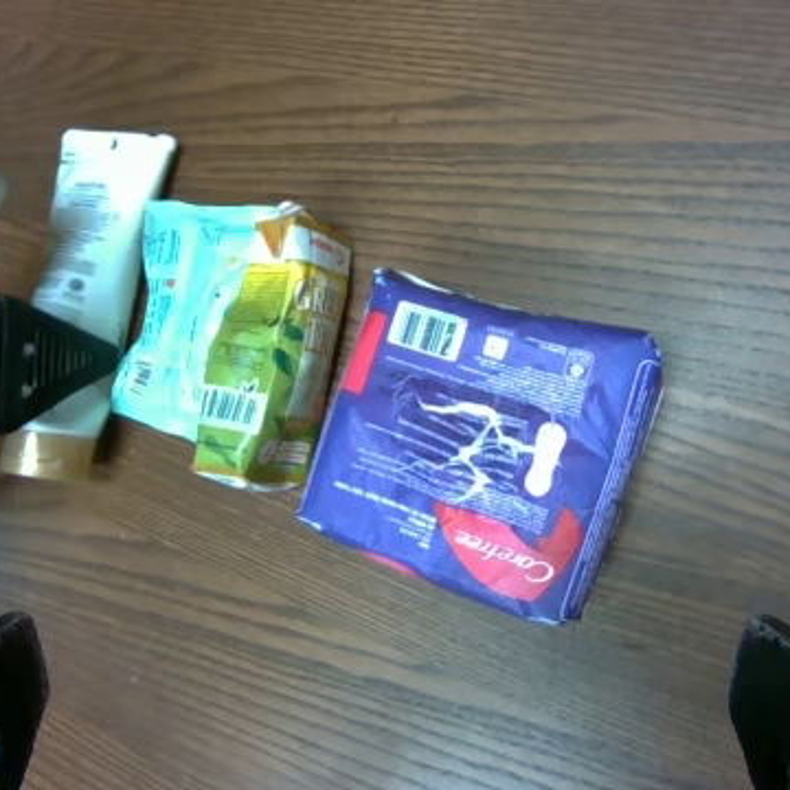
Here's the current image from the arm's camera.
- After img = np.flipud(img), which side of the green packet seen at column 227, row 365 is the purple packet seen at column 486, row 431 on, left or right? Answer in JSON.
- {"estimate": "right"}
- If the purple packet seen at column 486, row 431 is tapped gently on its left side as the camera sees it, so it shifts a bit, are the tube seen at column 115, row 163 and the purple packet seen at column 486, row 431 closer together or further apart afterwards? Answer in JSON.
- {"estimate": "further apart"}
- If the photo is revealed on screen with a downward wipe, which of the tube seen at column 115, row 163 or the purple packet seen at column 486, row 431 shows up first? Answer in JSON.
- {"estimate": "the tube"}
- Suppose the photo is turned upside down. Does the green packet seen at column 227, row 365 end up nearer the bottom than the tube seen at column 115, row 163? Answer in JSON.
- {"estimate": "no"}
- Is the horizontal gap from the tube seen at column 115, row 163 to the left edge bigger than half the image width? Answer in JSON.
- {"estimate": "no"}
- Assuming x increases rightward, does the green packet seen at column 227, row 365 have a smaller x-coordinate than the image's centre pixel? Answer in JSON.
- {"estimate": "yes"}
